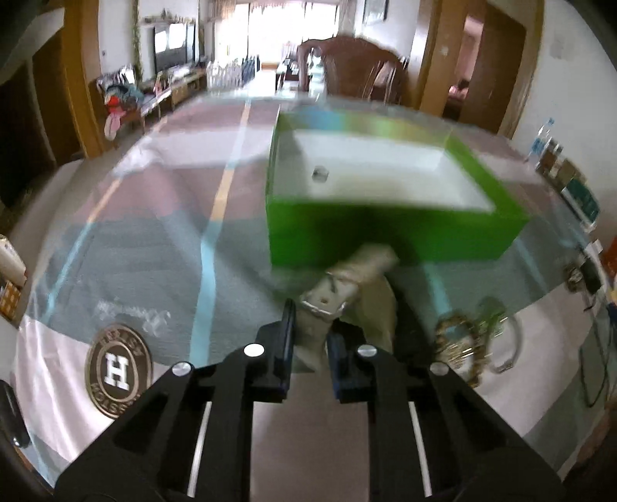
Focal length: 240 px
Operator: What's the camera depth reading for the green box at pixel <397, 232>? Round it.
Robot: Somewhere near 18 cm.
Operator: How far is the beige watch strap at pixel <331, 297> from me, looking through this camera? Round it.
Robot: That's 11 cm.
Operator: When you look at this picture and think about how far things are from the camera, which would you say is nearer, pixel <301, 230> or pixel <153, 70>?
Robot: Pixel <301, 230>.
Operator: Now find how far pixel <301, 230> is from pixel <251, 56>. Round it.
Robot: Roughly 558 cm.
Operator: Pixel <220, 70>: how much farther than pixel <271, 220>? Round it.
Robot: Depth difference is 327 cm.
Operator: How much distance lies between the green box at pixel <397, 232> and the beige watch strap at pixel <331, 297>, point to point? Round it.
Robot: Just about 9 cm.
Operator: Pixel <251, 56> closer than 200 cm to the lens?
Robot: No
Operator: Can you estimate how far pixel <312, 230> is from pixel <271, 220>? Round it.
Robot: Looks like 3 cm.
